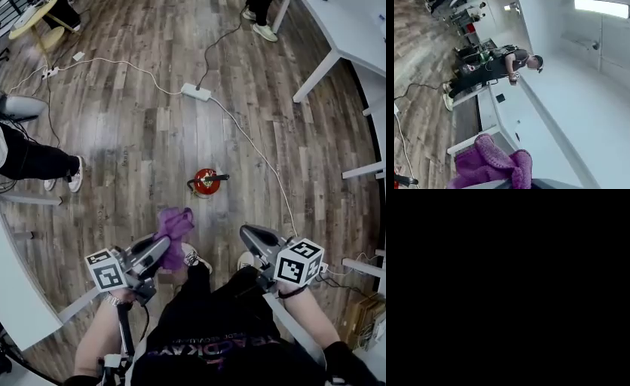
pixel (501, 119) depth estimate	1.39 metres
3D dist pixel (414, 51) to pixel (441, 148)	1.42 metres
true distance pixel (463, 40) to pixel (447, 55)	2.79 metres
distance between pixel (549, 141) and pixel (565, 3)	3.47 metres
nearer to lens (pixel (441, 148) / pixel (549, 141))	pixel (441, 148)
